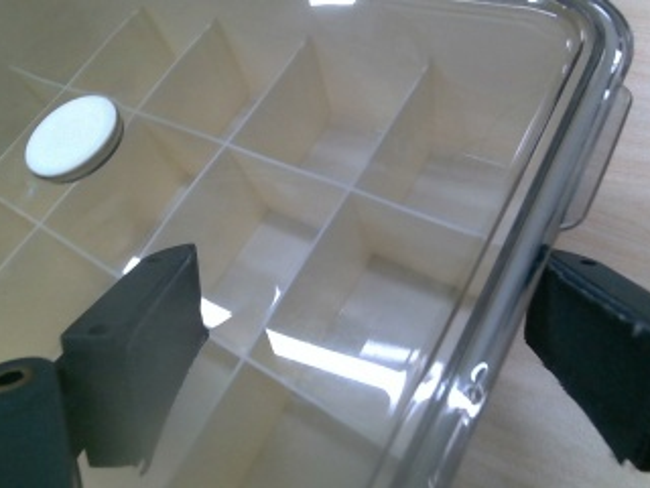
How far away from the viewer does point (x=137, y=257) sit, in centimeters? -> 21.5 centimeters
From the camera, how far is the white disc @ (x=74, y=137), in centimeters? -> 14.6 centimeters
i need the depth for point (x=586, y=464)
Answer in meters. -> 0.136 meters
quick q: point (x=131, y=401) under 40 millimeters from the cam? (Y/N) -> N
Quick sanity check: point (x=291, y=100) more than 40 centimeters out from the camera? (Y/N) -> N
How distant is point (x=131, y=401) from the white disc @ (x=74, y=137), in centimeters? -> 11.3 centimeters
